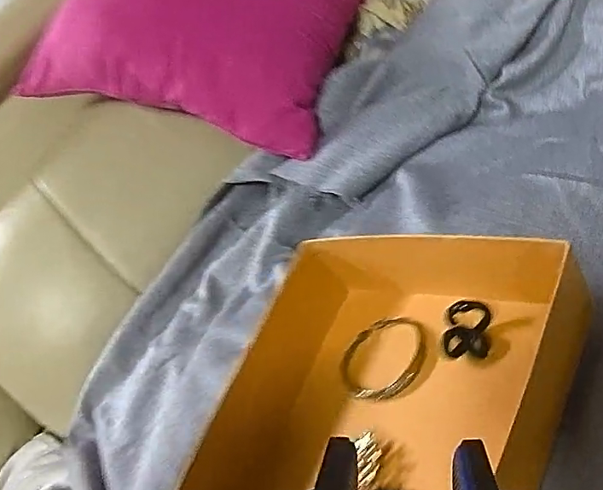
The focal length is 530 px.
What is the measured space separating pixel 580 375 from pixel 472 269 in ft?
0.293

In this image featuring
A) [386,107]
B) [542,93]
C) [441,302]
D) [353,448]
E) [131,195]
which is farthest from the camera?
[131,195]

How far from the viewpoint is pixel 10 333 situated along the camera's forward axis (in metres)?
0.581

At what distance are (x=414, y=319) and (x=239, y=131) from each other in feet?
0.990

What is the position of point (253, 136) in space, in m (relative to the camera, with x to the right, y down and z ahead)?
(-0.052, -0.115, 0.544)

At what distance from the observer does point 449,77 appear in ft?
1.672

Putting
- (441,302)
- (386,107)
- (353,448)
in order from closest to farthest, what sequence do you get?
(353,448) < (441,302) < (386,107)

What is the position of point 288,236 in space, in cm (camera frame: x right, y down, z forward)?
(-1.3, -0.8, 51.5)

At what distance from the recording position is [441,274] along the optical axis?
32.0 cm

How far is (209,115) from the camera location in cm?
54.3

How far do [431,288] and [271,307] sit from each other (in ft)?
0.354

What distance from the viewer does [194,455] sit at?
306 mm

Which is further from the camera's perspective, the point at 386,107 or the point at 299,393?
the point at 386,107

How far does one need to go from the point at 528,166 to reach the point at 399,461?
25.9cm

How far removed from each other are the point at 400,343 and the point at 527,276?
0.099 meters

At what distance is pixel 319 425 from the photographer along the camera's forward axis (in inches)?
13.00

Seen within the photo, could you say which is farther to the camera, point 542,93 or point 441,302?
point 542,93

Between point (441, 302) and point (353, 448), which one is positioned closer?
point (353, 448)

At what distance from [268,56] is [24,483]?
609 mm

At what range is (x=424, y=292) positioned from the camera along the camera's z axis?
0.348 metres

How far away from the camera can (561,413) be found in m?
0.230

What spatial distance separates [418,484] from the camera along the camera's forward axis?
0.257 metres

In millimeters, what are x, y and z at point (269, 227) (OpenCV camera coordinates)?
(-32, -17, 520)
